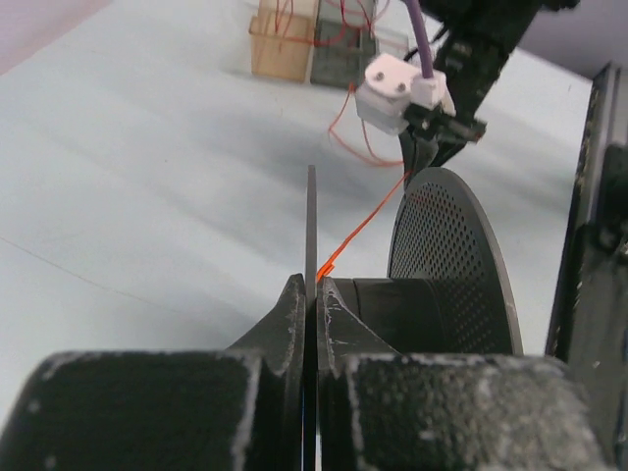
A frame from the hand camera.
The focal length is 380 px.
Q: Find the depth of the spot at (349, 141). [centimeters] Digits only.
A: 49.5
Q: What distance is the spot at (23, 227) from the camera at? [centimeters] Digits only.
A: 37.4
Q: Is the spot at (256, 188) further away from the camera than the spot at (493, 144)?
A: no
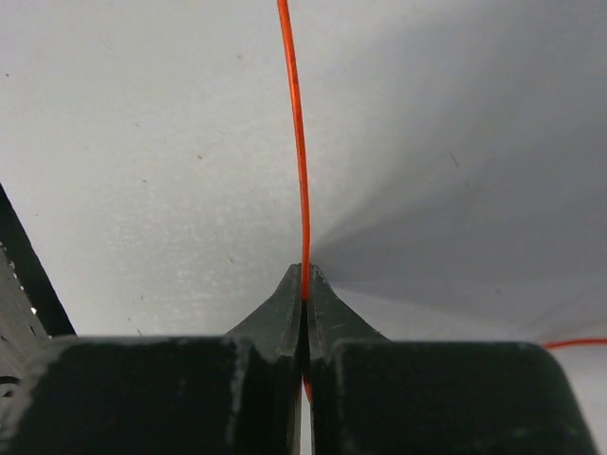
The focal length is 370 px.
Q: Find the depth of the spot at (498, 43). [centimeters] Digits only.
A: 10.4
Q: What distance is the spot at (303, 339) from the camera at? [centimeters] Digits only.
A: 9.5
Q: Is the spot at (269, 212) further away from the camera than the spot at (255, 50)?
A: yes
